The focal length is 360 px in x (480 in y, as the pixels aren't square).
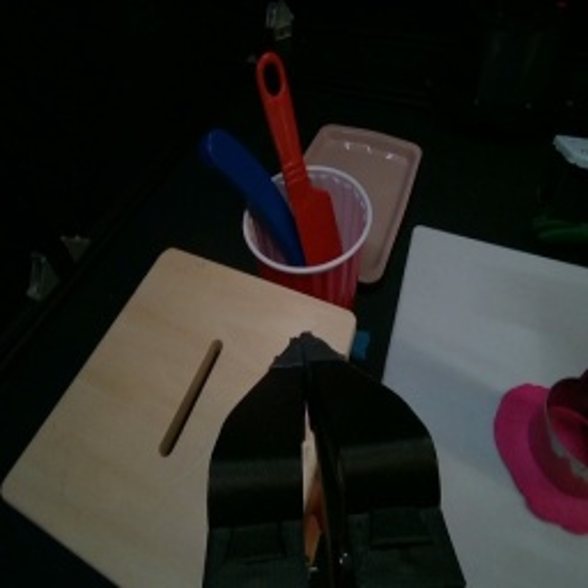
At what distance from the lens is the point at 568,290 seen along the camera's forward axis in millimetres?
350

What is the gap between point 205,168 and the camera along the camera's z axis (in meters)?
0.519

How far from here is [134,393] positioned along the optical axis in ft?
0.674

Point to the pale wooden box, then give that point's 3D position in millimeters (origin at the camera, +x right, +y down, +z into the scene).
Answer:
(138, 426), at (-85, 53, 195)

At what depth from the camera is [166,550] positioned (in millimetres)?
162

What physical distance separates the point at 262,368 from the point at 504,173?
40.8 centimetres

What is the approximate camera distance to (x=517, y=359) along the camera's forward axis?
1.040 ft

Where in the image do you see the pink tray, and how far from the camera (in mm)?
[375,166], 488 mm

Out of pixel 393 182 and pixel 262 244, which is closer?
pixel 262 244

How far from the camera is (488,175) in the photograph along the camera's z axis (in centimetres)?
45.6

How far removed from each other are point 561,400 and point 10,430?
0.467m

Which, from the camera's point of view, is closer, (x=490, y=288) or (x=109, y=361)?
(x=109, y=361)

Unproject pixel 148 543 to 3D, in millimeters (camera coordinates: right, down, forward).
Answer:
(-68, 86, 165)

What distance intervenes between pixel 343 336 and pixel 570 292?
0.909 ft

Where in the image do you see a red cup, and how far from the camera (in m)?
[341, 283], 0.263 m

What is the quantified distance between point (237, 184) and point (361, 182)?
0.250m

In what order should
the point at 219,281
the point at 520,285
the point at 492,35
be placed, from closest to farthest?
the point at 219,281
the point at 520,285
the point at 492,35

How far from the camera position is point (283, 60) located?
68.3 centimetres

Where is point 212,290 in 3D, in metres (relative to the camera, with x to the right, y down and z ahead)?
(-0.055, -0.002, 0.243)

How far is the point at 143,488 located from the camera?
178 millimetres
